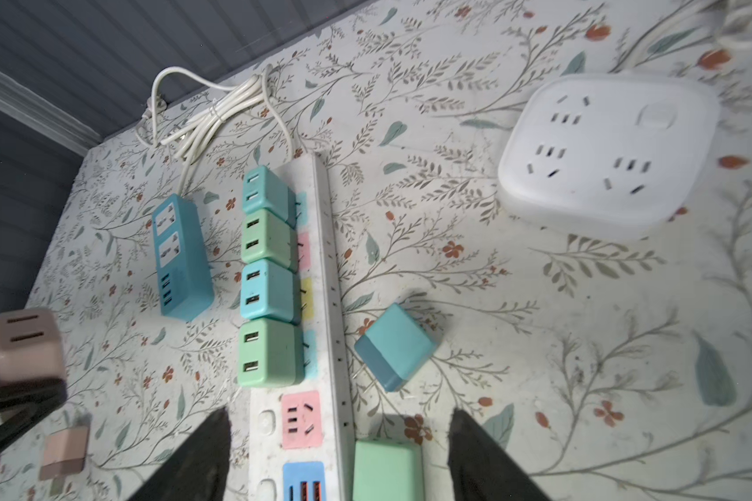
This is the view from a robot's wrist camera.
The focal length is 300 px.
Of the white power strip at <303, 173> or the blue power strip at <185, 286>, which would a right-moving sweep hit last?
the white power strip

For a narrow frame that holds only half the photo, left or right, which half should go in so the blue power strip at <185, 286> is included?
left

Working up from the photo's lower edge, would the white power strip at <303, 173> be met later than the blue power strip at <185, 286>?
yes

